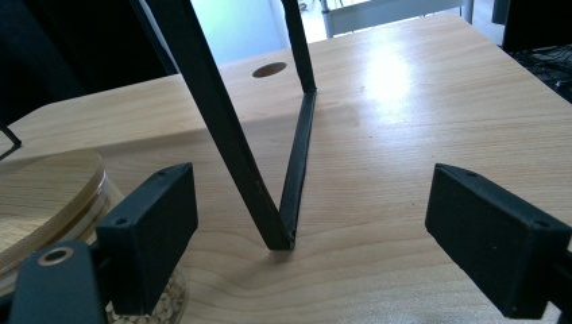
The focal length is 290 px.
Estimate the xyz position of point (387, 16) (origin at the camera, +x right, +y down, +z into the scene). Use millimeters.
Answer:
(581, -819, 1652)

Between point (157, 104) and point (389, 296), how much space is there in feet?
1.29

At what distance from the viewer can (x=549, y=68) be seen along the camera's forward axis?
4.210ft

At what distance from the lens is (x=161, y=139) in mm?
321

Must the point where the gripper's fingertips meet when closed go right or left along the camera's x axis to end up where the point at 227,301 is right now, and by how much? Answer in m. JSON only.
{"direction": "left", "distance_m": 0.038}

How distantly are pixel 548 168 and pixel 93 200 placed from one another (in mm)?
220

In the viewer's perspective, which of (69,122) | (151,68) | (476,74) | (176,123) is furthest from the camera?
(151,68)

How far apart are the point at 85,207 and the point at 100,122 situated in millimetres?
384

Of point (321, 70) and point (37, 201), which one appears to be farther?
point (321, 70)

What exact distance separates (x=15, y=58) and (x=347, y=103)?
5.504 ft

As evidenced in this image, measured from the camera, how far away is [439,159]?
18.5 cm

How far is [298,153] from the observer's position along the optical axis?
0.741 feet

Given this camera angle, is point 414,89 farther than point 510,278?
Yes

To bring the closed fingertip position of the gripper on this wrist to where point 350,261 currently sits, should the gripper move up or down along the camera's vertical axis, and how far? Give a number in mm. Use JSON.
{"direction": "down", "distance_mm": 43}

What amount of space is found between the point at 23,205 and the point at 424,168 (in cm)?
19.7

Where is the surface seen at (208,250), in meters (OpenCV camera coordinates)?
(-0.046, 0.053, 0.176)

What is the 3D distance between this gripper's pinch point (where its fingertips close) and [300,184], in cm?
8.5

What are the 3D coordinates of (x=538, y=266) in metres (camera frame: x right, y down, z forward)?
(0.049, 0.020, 0.056)

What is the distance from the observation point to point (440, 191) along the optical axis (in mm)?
83

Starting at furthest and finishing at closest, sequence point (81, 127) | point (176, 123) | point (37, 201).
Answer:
1. point (81, 127)
2. point (176, 123)
3. point (37, 201)

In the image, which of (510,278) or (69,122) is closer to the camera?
(510,278)

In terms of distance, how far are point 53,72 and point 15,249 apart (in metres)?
1.73

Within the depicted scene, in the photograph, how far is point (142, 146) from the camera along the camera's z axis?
1.045 ft

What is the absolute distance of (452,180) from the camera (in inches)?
3.05

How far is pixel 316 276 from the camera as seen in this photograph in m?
0.14

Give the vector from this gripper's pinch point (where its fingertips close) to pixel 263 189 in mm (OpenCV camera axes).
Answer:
(-18, 6, 17)

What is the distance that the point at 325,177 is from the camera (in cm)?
20.0
